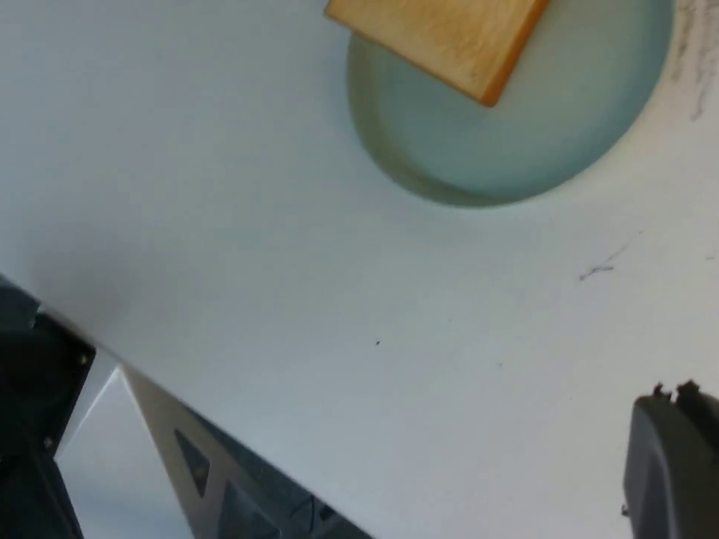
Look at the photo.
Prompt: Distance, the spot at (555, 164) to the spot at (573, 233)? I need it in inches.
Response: 1.5

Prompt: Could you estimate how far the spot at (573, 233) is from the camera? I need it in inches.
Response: 13.2

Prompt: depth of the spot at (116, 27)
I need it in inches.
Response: 22.8

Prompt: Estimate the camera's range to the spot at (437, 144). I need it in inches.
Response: 15.2

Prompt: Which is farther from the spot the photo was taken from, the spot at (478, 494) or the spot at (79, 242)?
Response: spot at (79, 242)

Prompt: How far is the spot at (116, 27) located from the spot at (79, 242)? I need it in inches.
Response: 7.1

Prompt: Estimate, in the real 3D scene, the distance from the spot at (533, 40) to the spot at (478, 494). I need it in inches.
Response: 9.5

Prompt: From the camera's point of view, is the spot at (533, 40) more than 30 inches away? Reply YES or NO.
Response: NO

